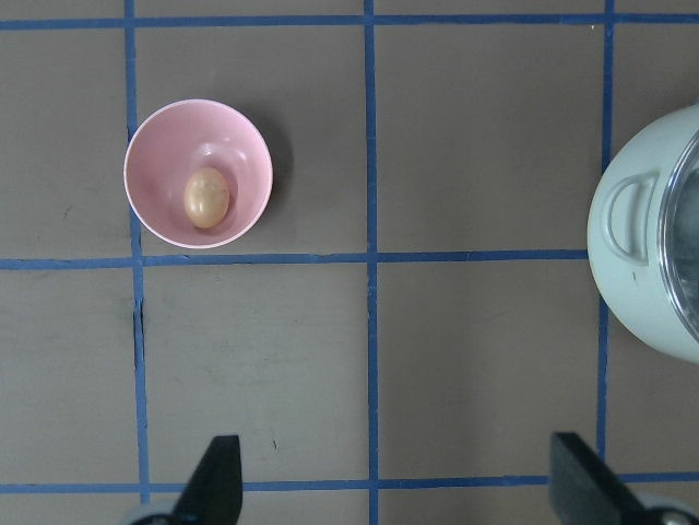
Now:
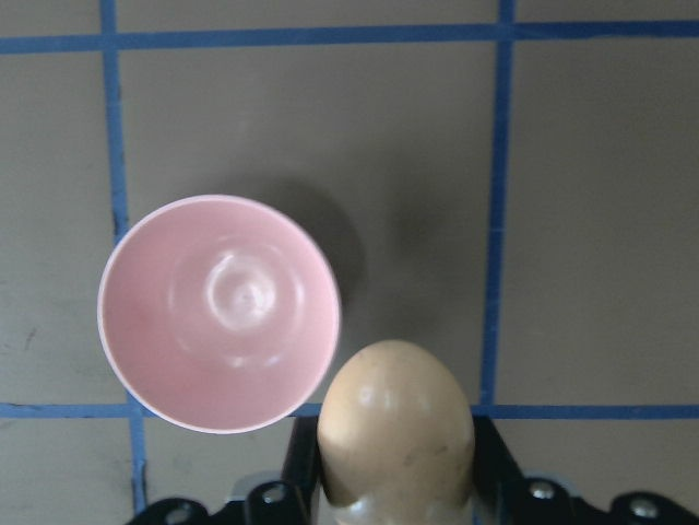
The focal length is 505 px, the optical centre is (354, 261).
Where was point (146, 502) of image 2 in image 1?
[143, 329]
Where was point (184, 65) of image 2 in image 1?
[177, 36]
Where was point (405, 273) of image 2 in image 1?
[315, 165]
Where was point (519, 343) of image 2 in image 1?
[388, 210]
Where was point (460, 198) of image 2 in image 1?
[347, 118]
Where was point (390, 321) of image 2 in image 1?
[306, 196]
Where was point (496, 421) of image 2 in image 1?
[378, 264]
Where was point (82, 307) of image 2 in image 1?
[104, 191]
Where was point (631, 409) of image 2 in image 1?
[461, 253]
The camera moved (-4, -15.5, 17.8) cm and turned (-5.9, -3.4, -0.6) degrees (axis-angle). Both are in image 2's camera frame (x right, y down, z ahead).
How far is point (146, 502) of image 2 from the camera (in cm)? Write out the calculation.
In image 1: (143, 329)
Lens distortion: small
With the camera's turn undone = (143, 329) rotated by (5.9, 3.4, 0.6) degrees = (179, 274)
Shift in y = 274 - 502 = -228 px
Pixels from centre = 274 - 261 = 13 px
Depth = (focal length * move down - pixels from centre * move ahead) / shift = (505 * (-15.5) - 13 * 17.8) / (-228) = (-7827.5 - 231.4) / (-228) = -8058.9 / (-228) = 35.3 cm
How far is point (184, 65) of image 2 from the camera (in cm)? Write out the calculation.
In image 1: (177, 36)
Lens distortion: small
With the camera's turn undone = (177, 36) rotated by (5.9, 3.4, 0.6) degrees = (204, -26)
Shift in y = -26 - 65 = -91 px
Pixels from centre = -26 - 261 = -287 px
Depth = (focal length * move down - pixels from centre * move ahead) / shift = (505 * (-15.5) - (-287) * 17.8) / (-91) = (-7827.5 - (-5108.6)) / (-91) = -2718.9 / (-91) = 29.9 cm
